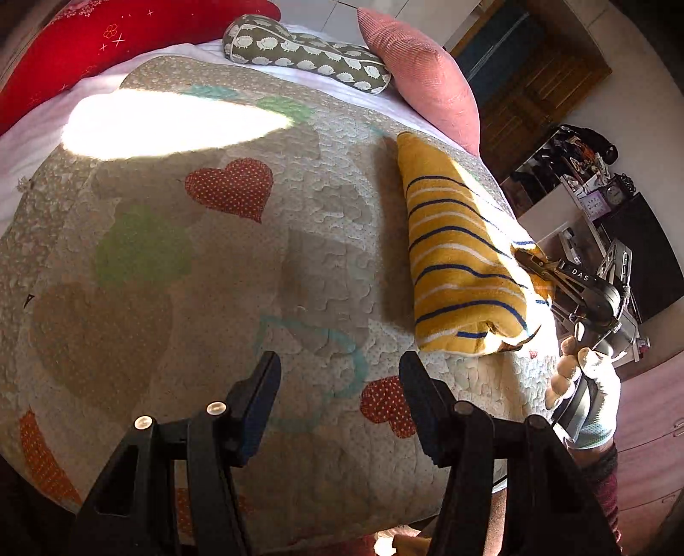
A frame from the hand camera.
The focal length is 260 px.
I'd like the distance from the camera to the point at (214, 117). In cm, please. Roughly is fine. Leave out the unit.
Answer: 27
how far between the point at (188, 190) and the point at (540, 143)
In cm, please. Roughly is fine. Leave out the unit.
Answer: 257
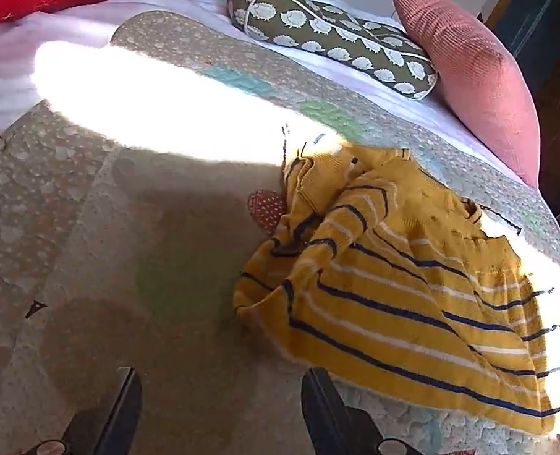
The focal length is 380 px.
I'd like the distance from the camera to the point at (114, 267). In cm, please. Roughly is fine. Leave out the unit.
Answer: 23
how far between the point at (10, 219) and the point at (114, 267)
In cm, please. Roughly is fine. Leave out the unit.
Answer: 9
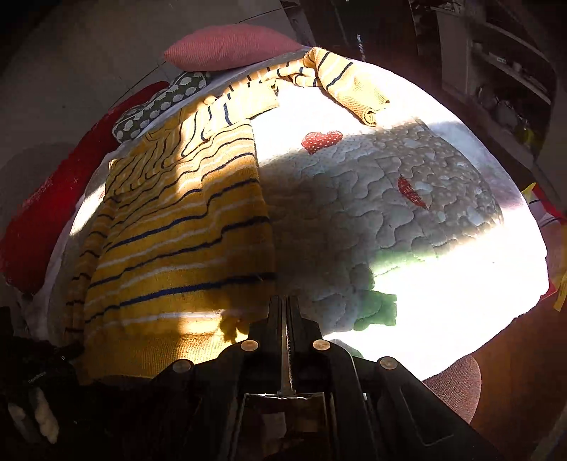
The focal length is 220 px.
I'd like the distance from the camera to the point at (366, 76). In cm, please. Roughly is fine. Leave out the unit.
Answer: 19
how far between the point at (404, 87) and the point at (351, 125)
In cm, please. Roughly is fine. Leave out the unit.
Answer: 16
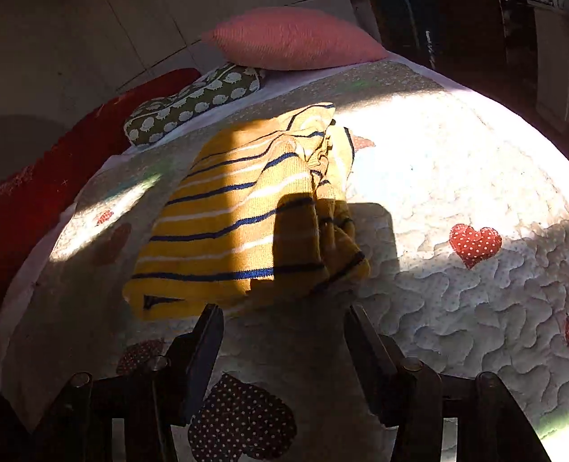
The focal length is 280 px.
I'd like the distance from the camera to the point at (290, 20). In cm, please. Roughly is fine. Leave out the unit.
Answer: 47
how far between the point at (368, 145) and the point at (438, 324)
In cm, please. Roughly is fine. Leave out the unit.
Answer: 22
